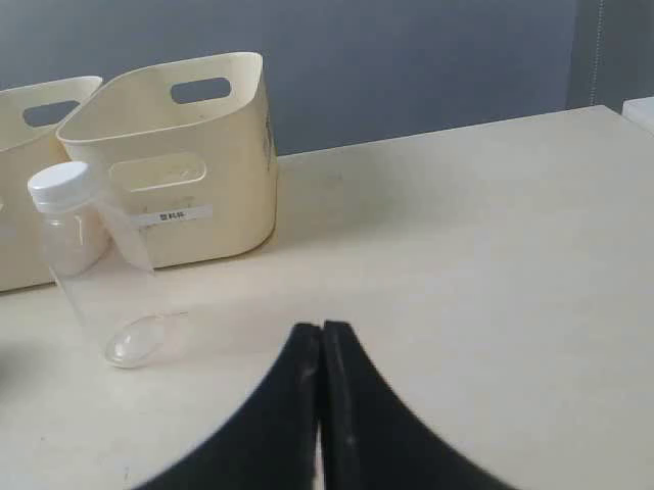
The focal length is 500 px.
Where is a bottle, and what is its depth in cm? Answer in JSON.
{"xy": [94, 247], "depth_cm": 33.8}
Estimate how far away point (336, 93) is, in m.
0.927
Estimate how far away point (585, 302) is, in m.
0.371
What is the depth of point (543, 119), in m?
0.652
